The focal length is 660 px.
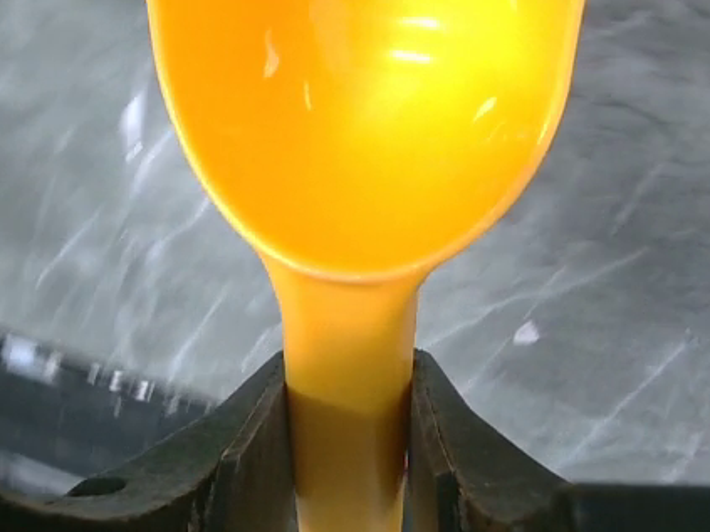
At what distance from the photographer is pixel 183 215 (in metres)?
0.275

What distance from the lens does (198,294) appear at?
28.3 centimetres

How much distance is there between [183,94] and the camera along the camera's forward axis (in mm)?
98

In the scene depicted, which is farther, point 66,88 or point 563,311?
point 66,88

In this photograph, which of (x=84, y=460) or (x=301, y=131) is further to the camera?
(x=84, y=460)

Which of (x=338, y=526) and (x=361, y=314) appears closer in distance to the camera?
(x=361, y=314)

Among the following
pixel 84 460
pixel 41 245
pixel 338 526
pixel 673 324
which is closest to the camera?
pixel 338 526

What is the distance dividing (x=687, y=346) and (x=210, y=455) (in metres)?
0.213

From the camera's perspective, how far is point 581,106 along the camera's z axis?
0.230 m

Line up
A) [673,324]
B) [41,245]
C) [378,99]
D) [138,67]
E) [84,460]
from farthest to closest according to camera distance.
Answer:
[84,460]
[41,245]
[138,67]
[673,324]
[378,99]

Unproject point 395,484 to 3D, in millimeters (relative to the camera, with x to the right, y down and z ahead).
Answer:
(8, 44, 130)

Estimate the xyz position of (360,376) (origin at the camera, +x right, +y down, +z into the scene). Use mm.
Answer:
(1, 19, 113)

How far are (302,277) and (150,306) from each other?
8.04 inches

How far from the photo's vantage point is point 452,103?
9.7 centimetres

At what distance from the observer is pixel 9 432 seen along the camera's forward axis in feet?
1.064

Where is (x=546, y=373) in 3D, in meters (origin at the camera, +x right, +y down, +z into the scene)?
(0.076, 0.043, 0.258)

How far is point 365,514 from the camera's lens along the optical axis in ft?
0.432

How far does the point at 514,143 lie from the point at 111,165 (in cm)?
22.1

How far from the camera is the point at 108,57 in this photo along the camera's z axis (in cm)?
26.5

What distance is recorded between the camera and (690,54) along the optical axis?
218mm

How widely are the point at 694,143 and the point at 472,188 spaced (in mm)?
165

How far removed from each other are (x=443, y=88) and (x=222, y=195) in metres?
0.036

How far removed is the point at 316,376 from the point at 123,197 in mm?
195
